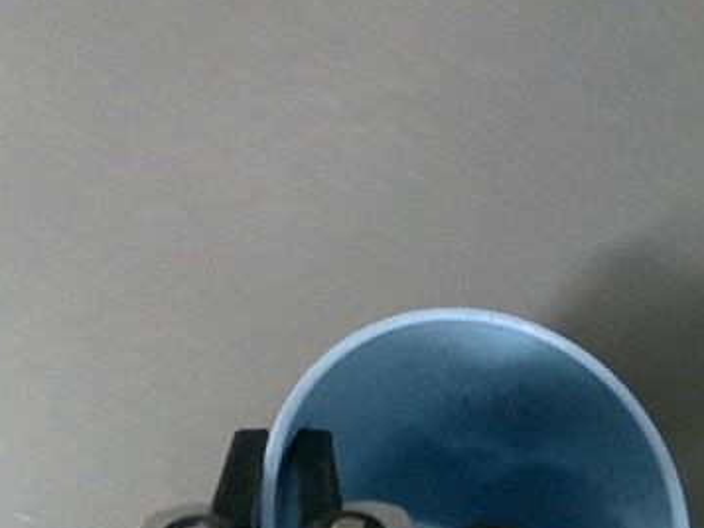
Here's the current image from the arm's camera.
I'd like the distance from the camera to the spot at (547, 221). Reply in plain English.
The depth at the spot at (547, 221) is 8.1 inches.

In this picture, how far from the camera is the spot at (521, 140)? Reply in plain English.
From where the picture was taken, the spot at (521, 140) is about 7.9 inches away.

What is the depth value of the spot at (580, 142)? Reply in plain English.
From where the picture was taken, the spot at (580, 142) is about 7.6 inches away.

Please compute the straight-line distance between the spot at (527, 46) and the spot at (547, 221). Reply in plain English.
The segment joining the spot at (527, 46) and the spot at (547, 221) has a length of 1.8 inches.

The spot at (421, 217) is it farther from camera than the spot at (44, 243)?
No

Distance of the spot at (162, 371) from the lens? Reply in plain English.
The range from the camera to the spot at (162, 371) is 11.7 inches.

